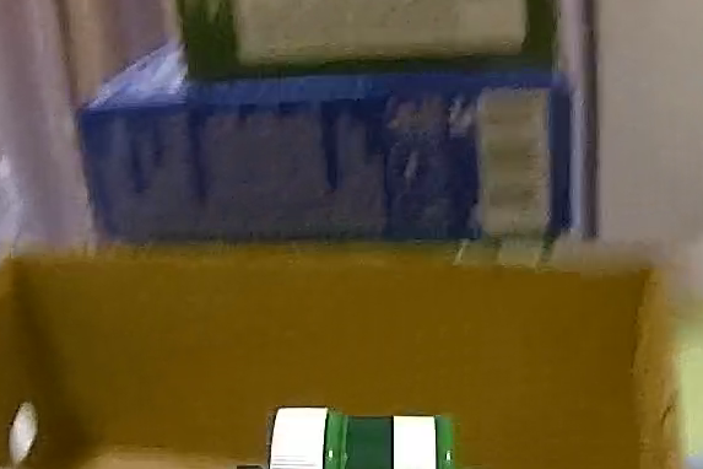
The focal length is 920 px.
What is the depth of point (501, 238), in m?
0.506
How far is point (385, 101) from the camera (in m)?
0.481
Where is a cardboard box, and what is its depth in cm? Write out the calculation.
Pixel: (395, 157)
Edge pixels: (81, 144), (571, 142)
Span in the image = √((571 − 81)² + (144 − 142)²) = 490 px
True span ≈ 27.8 cm
Depth = focal length × true span / span in the image = 920 × 27.8 / 490 = 52.2 cm
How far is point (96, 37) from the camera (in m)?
1.451
